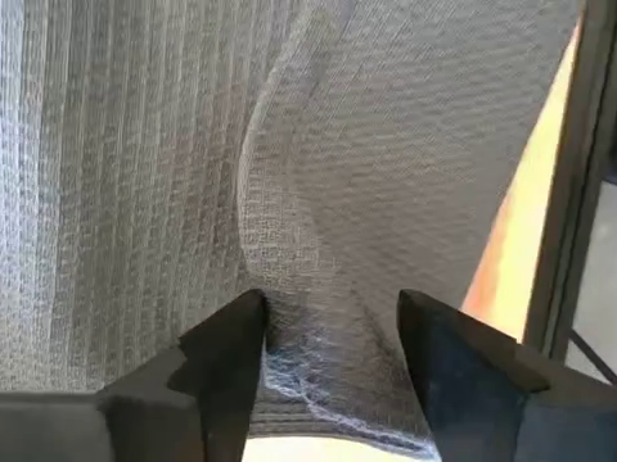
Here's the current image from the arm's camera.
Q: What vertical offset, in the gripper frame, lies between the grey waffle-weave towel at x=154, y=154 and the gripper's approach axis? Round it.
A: 4 cm up
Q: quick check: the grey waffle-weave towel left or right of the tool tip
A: left
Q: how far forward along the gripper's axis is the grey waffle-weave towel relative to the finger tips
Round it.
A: approximately 1 cm
